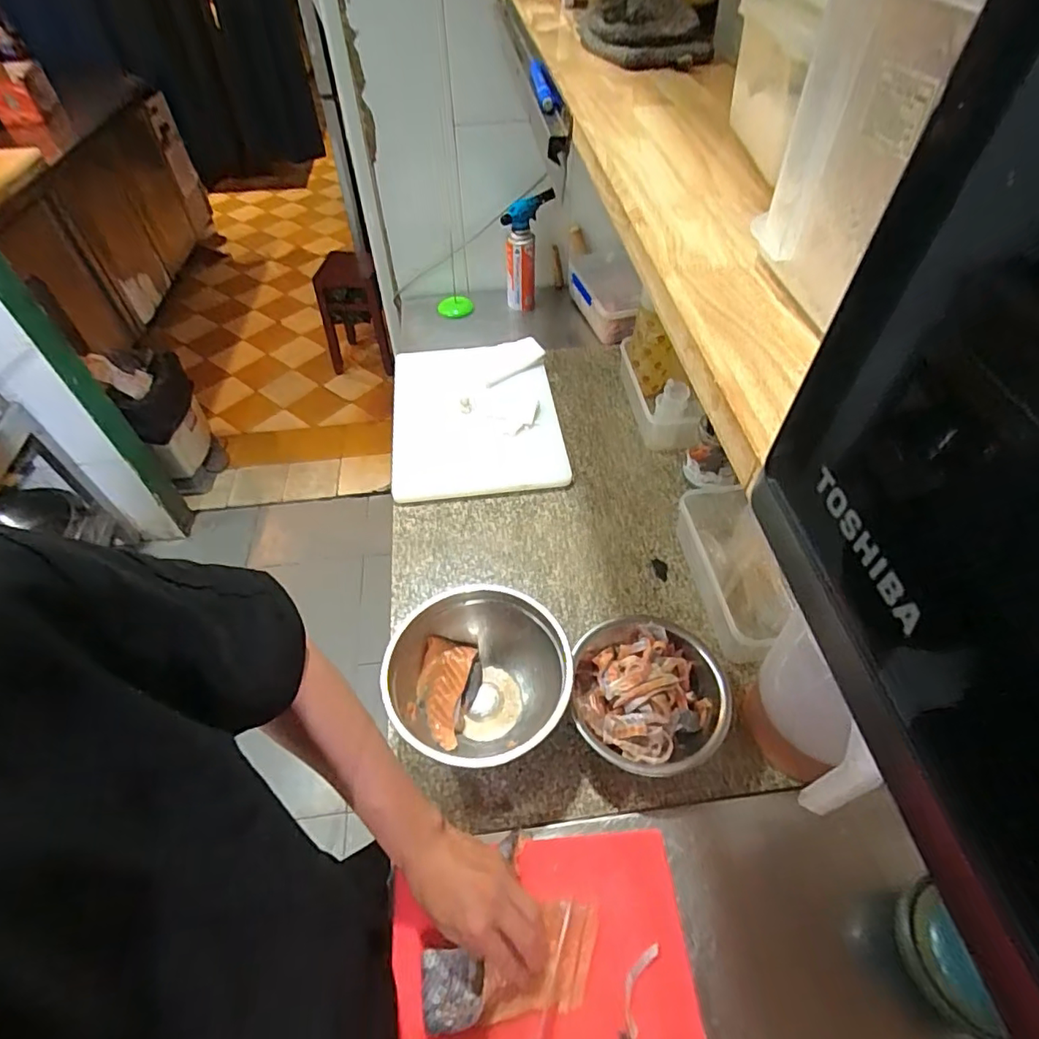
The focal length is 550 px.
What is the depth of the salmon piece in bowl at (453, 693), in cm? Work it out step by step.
Endpoints: (469, 644), (443, 749)
True size ≈ 13.5 cm
Size in pixels = √((469 − 443)² + (749 − 644)²) = 108 px
Depth = focal length × true size ÷ size in pixels = 550 × 13.5 ÷ 108 = 68.8 cm
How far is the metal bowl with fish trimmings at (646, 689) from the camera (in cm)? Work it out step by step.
Endpoints: (571, 698), (731, 698)
True size ≈ 18.9 cm
Size in pixels = 731 − 571 = 160 px
Depth = focal length × true size ÷ size in pixels = 550 × 18.9 ÷ 160 = 65.0 cm
